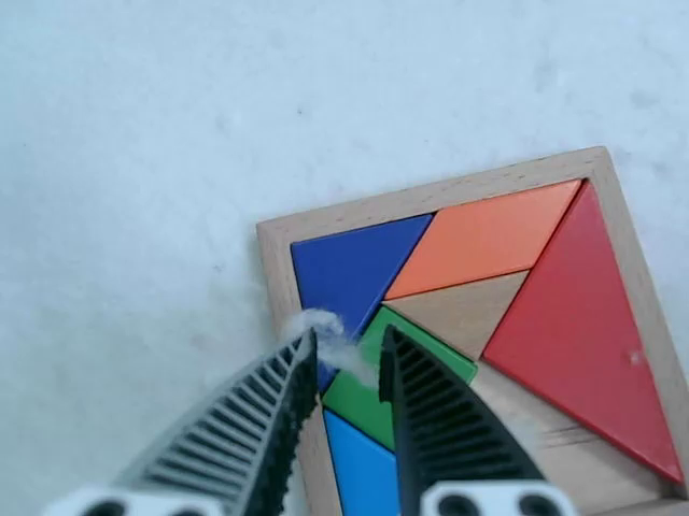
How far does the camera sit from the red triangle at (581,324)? 14.1 centimetres
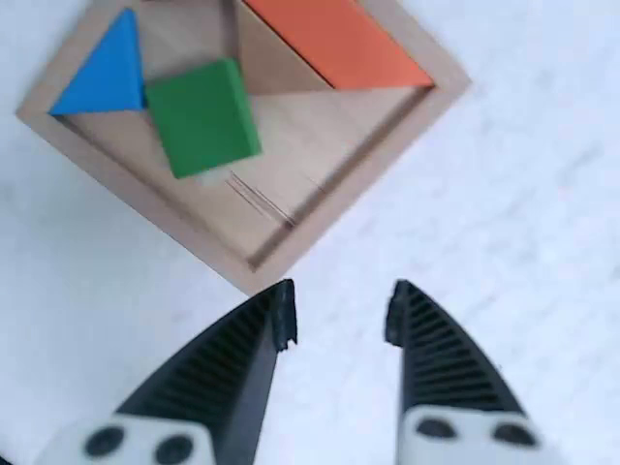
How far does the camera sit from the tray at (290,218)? 19.1 centimetres
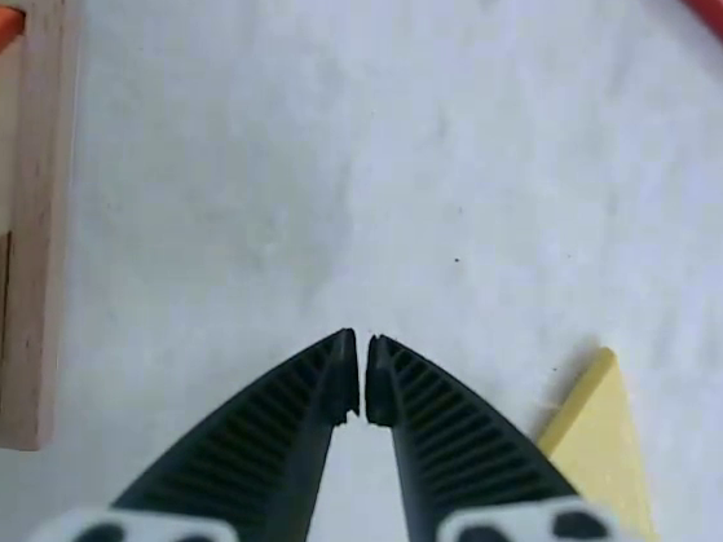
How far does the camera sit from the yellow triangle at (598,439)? 16.3 centimetres
